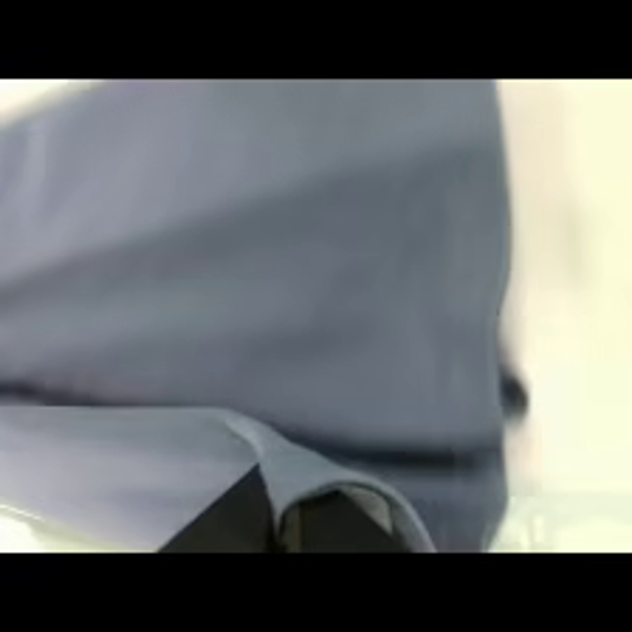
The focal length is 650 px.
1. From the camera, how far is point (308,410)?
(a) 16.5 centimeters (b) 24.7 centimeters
(b)
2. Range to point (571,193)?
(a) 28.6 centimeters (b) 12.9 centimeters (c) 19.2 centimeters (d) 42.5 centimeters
(c)
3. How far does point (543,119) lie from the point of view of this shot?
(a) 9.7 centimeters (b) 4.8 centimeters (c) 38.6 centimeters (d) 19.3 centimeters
(d)
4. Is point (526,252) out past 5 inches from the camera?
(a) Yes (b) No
(a)
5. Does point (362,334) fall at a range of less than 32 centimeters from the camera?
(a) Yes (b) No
(a)
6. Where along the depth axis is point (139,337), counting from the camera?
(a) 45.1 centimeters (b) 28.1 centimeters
(b)
